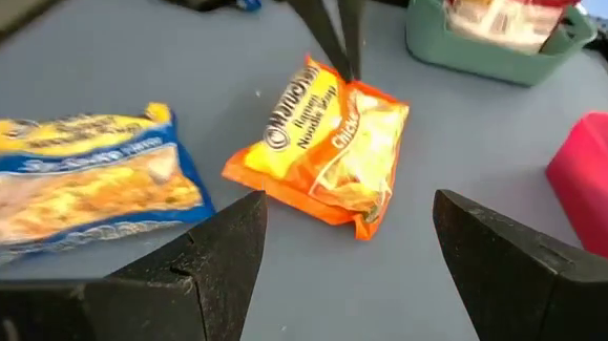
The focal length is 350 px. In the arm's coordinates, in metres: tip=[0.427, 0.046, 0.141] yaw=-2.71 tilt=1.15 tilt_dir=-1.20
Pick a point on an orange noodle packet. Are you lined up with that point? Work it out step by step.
Orange noodle packet: at (325, 147)
Spot straight below the gripper: below the image
Offset right in the image ≈ 0.000 m
Offset up in the image ≈ 0.115 m
Image right, in the arm's axes = (cos(yaw), sin(yaw)) = (cos(-2.71), sin(-2.71)) = (-0.908, -0.418)
Image up, in the arm's axes = (-sin(yaw), cos(yaw)) = (0.418, -0.908)
Move = offset right × image right + offset up × image up = 0.000 × (-0.908, -0.418) + 0.115 × (0.418, -0.908) = (0.048, -0.104) m
Target = tip + move = (0.427, 0.046) + (0.048, -0.104) = (0.475, -0.058) m
Distance to move = √(0.048² + (-0.104)²) = 0.115 m
Lined up (within 0.02 m)? 0.115 ≥ 0.02, so no
